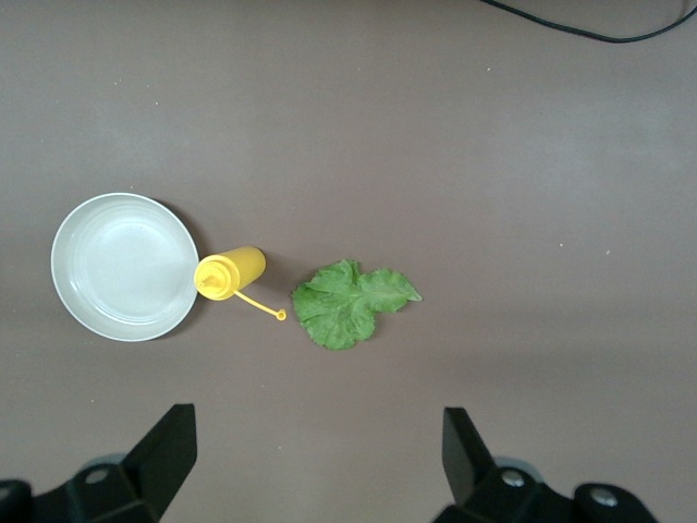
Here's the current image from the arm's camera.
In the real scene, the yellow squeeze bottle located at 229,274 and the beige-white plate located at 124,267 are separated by 9.4 inches, point to point.
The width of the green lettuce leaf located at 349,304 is 5.6 inches.
